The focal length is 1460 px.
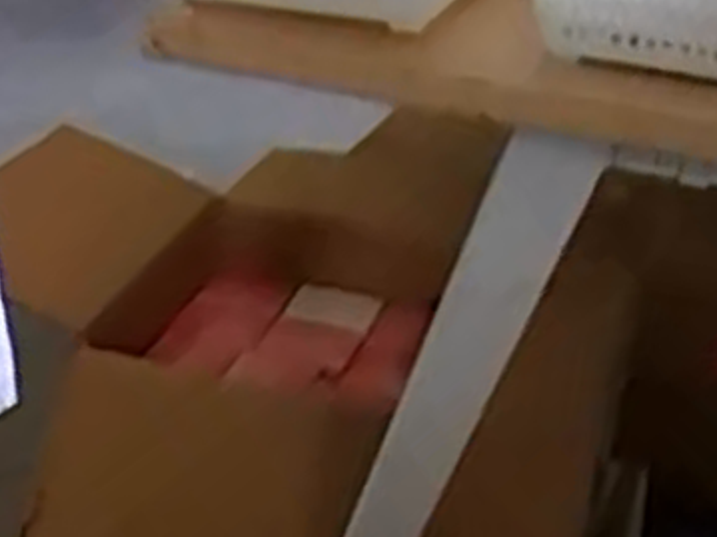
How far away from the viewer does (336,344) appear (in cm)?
153.5

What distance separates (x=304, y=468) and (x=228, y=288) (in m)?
0.427

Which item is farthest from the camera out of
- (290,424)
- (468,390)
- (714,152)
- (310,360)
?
(310,360)

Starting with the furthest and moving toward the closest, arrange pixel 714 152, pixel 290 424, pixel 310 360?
pixel 310 360 → pixel 290 424 → pixel 714 152

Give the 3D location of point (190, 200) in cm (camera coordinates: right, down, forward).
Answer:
(-18.3, -7.4, 161.3)

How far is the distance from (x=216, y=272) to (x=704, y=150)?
787mm

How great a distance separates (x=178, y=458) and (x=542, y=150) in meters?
0.428

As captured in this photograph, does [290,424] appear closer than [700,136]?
No

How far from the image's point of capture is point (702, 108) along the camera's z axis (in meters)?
0.920

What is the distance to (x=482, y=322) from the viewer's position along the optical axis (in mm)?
1078

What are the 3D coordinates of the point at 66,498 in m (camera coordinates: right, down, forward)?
(-0.255, 0.201, 1.280)

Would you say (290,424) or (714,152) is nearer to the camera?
(714,152)

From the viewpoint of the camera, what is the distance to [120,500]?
1258mm

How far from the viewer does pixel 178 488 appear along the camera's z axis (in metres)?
1.236

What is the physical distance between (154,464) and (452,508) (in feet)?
0.863

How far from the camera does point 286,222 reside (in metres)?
1.621

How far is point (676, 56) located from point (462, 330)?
26.6 centimetres

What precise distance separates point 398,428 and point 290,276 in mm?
495

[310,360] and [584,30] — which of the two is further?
[310,360]

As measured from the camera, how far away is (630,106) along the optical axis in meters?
0.905

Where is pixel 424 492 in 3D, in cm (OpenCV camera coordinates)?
(5.0, 16.9, 110.1)

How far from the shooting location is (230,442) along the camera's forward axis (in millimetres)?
1223

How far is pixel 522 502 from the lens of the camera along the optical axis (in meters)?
1.137
